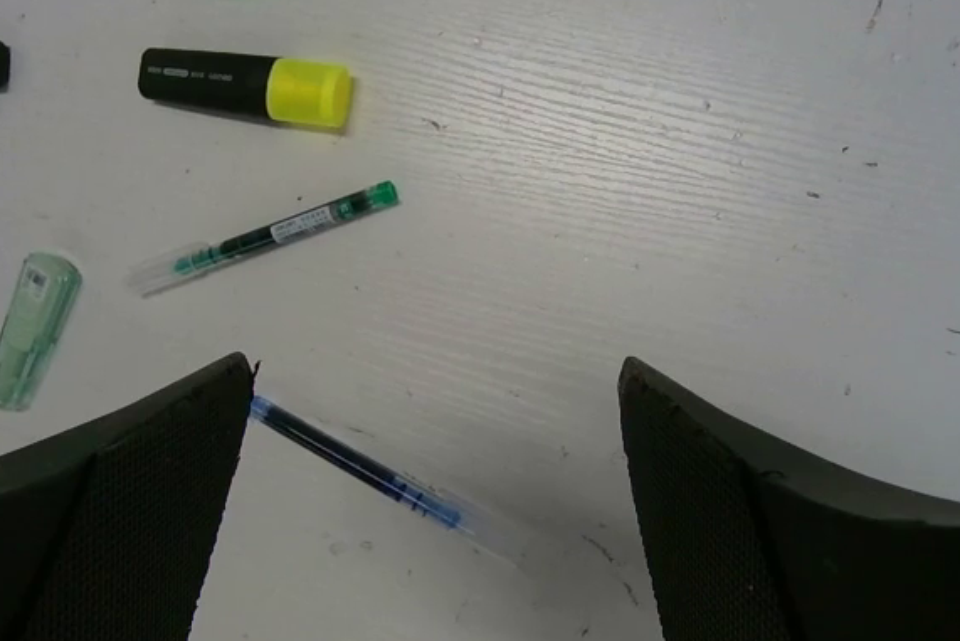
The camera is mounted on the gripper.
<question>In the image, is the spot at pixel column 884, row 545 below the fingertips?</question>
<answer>Yes.</answer>
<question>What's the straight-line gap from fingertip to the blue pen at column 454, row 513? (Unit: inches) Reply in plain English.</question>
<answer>It measures 6.0 inches.</answer>
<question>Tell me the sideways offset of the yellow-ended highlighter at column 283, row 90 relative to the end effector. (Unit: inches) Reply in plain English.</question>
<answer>Something like 2.8 inches left.</answer>
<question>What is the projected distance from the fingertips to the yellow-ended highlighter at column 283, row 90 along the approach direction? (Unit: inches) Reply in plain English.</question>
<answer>The yellow-ended highlighter at column 283, row 90 is 6.5 inches ahead.</answer>
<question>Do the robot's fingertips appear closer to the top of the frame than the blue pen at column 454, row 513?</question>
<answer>Yes.</answer>
